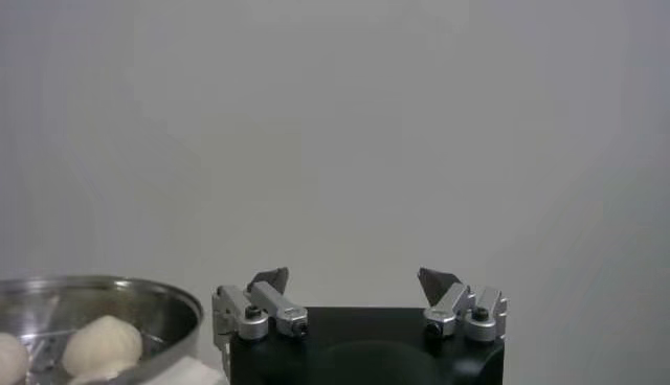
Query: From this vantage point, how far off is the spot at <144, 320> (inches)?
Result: 18.0 in
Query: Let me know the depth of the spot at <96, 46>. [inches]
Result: 28.5 in
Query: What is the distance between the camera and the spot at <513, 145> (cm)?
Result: 51.4 cm
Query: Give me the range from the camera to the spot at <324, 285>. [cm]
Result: 58.8 cm
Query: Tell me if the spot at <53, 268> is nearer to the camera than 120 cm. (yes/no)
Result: Yes
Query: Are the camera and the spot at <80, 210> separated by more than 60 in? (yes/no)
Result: No
